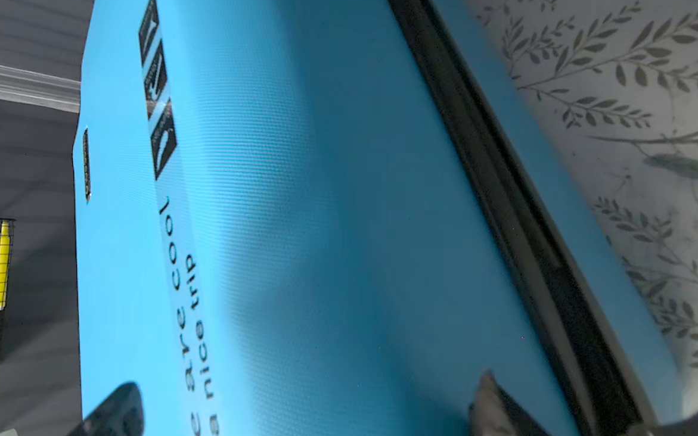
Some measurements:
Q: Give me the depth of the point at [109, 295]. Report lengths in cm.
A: 19.8 cm
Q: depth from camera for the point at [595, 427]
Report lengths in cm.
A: 13.2 cm
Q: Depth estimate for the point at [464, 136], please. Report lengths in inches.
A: 5.8 in
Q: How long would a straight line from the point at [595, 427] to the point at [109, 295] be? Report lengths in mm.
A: 207 mm
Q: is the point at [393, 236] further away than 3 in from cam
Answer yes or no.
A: yes
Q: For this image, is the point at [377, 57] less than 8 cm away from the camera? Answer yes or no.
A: no
